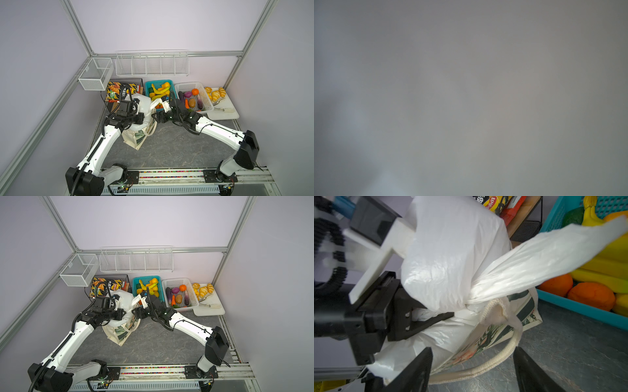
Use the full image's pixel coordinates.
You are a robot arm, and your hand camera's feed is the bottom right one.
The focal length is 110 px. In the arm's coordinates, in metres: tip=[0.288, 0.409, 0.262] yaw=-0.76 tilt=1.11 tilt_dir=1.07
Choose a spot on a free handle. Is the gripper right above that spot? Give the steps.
Free handle: pixel (543, 260)
Spot straight below the gripper: (517, 361)
Offset right in the picture ≈ 0.068 m
Offset up in the picture ≈ 0.041 m
Picture right, in the arm's axes = (cos(yaw), sin(yaw)) = (cos(-0.76), sin(-0.76)) = (0.725, -0.689)
Picture up, in the arm's axes = (-sin(yaw), cos(yaw)) = (0.689, 0.725)
Move = offset right × picture right + offset up × picture up = 0.068 × (0.725, -0.689) + 0.041 × (0.689, 0.725) = (0.078, -0.017) m
Goal = tip + move = (0.288, 0.409) + (0.078, -0.017) = (0.366, 0.392) m
Length of the move = √(0.078² + (-0.017)²) = 0.080 m
Lined up (within 0.02 m)? 0.080 ≥ 0.02, so no
